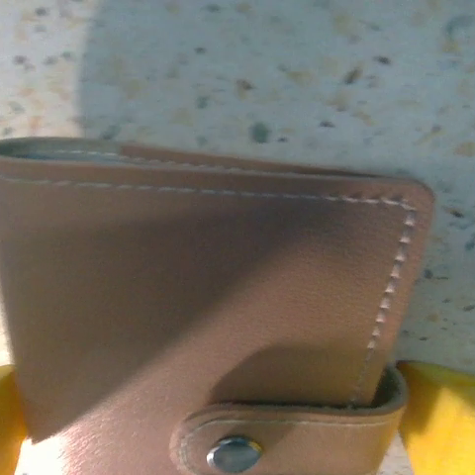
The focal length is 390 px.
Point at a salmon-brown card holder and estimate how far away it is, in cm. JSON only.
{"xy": [206, 306], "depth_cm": 6.5}
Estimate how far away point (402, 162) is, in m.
0.071
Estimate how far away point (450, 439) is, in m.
0.073
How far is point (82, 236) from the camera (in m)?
0.060
